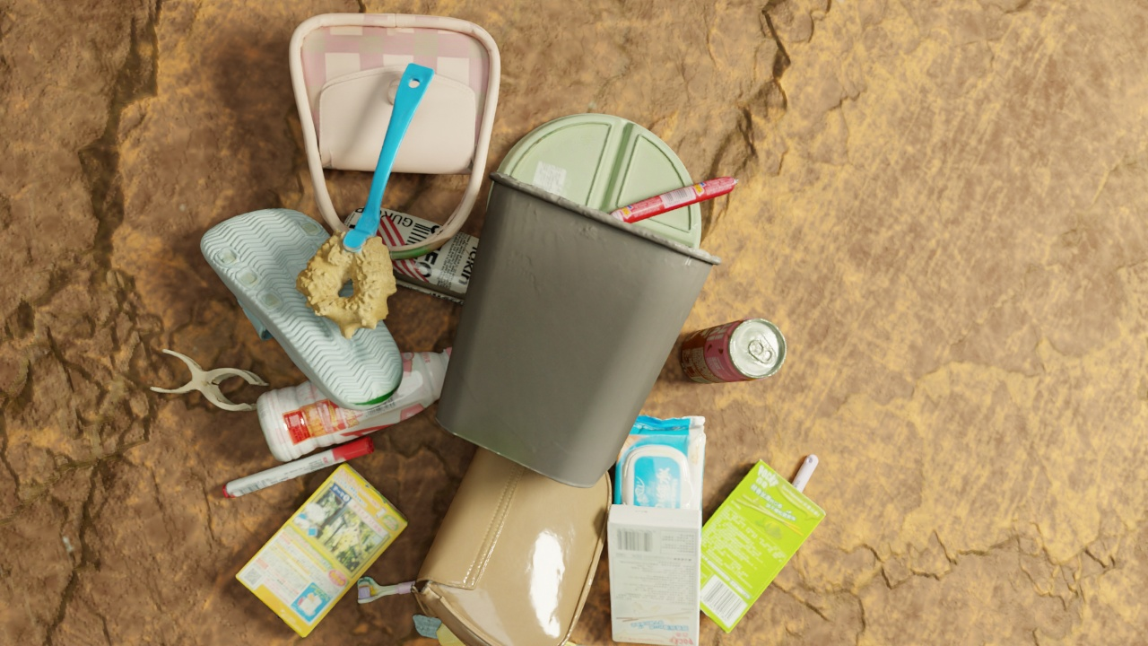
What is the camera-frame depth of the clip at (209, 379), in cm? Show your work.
Edges: (162, 352), (261, 379)
Actual size across the line of sight ~ 9.7 cm
Size in the image = sqrt((261 - 162)**2 + (379 - 352)**2) = 103 px
Focal length ~ 820 px
Distance from the camera = focal length * actual size / size in the image = 820 * 9.7 / 103 = 77.2 cm
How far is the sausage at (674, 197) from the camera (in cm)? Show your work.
Edges: (616, 218), (737, 180)
Actual size across the line of sight ~ 13.0 cm
Size in the image = sqrt((737 - 616)**2 + (218 - 180)**2) = 127 px
Distance from the camera = focal length * actual size / size in the image = 820 * 13.0 / 127 = 83.9 cm
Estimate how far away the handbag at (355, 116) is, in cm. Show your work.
Edges: (394, 13), (394, 258)
Actual size across the line of sight ~ 23.2 cm
Size in the image = 258 - 13 = 245 px
Distance from the camera = focal length * actual size / size in the image = 820 * 23.2 / 245 = 77.6 cm
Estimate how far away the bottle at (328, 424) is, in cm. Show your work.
Edges: (261, 429), (446, 366)
Actual size across the line of sight ~ 18.6 cm
Size in the image = sqrt((446 - 261)**2 + (429 - 366)**2) = 195 px
Distance from the camera = focal length * actual size / size in the image = 820 * 18.6 / 195 = 78.2 cm
